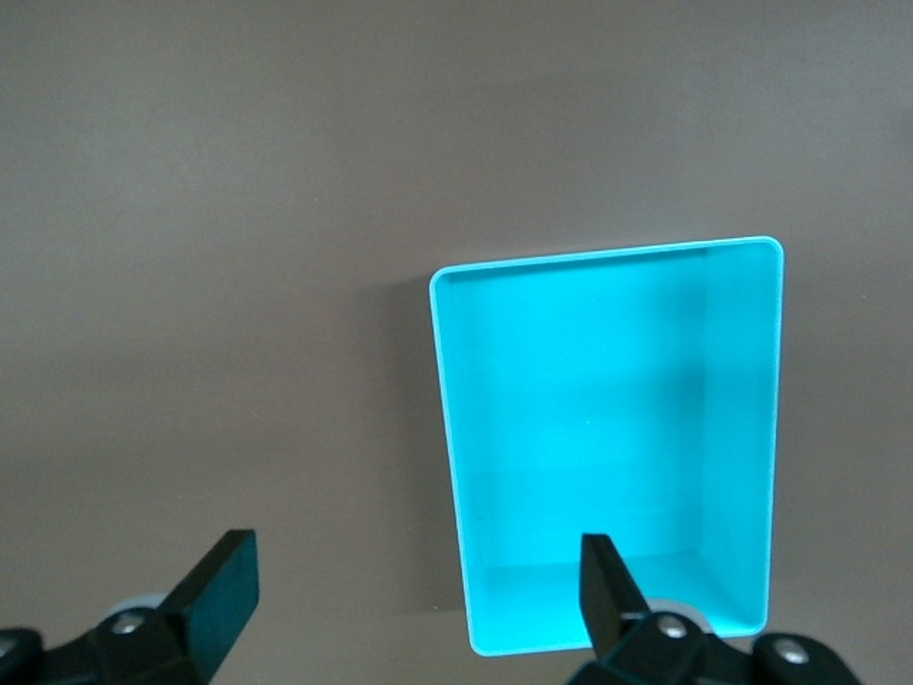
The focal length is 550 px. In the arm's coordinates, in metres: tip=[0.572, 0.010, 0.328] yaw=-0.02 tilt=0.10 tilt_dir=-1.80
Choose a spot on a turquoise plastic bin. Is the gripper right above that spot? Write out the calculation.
Turquoise plastic bin: pixel (609, 377)
Where the gripper would land: (448, 360)
Offset right in the picture: about 0.141 m
Offset up in the picture: about -0.041 m
Picture right, in the arm's axes = (cos(yaw), sin(yaw)) = (cos(-0.02), sin(-0.02)) = (1.000, -0.020)
Picture up, in the arm's axes = (-sin(yaw), cos(yaw)) = (0.020, 1.000)
Move = offset right * picture right + offset up * picture up = 0.141 * (1.000, -0.020) + (-0.041) * (0.020, 1.000) = (0.140, -0.044) m
Goal = tip + move = (0.572, 0.010) + (0.140, -0.044) = (0.712, -0.034) m
Length of the move = sqrt(0.140^2 + (-0.044)^2) = 0.147 m
Lined up (within 0.02 m)? 0.147 >= 0.02, so no
